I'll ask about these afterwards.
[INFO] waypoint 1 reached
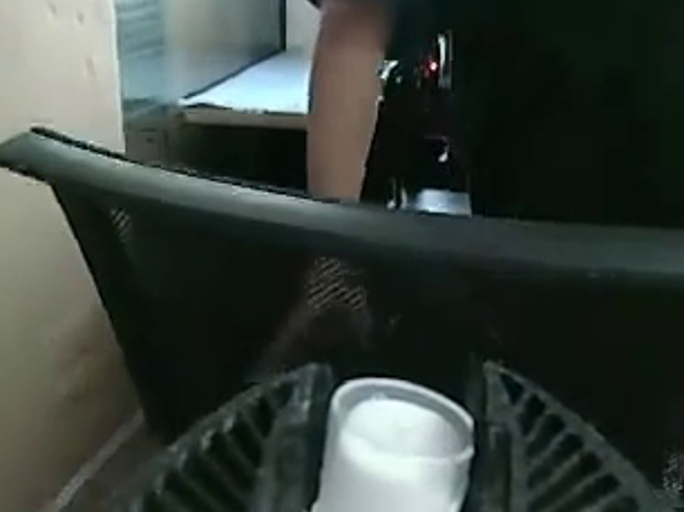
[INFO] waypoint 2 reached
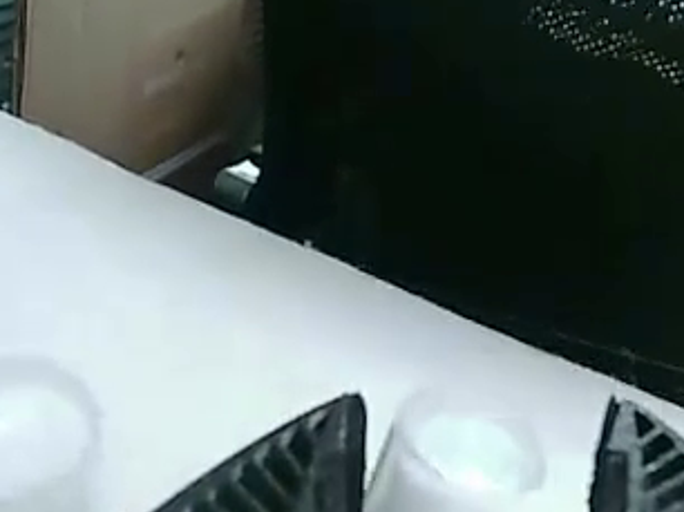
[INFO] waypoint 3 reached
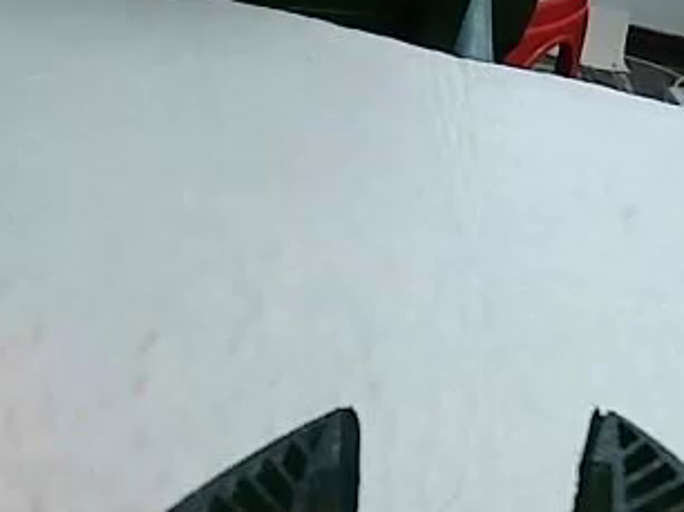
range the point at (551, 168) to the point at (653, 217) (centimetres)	5
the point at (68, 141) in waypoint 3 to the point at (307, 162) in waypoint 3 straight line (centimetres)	9
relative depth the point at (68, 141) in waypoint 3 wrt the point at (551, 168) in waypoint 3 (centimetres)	-6
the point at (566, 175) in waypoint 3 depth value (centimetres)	42
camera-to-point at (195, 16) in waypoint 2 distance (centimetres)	153
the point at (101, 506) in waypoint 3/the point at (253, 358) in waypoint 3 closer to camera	point at (101, 506) in waypoint 3
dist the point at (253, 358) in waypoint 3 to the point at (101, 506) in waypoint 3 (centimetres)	6
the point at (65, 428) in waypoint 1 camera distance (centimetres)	152
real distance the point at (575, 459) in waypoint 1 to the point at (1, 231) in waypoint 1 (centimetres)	132
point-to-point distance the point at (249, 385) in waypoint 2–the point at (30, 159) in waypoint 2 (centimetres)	17
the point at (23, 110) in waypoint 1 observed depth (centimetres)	136
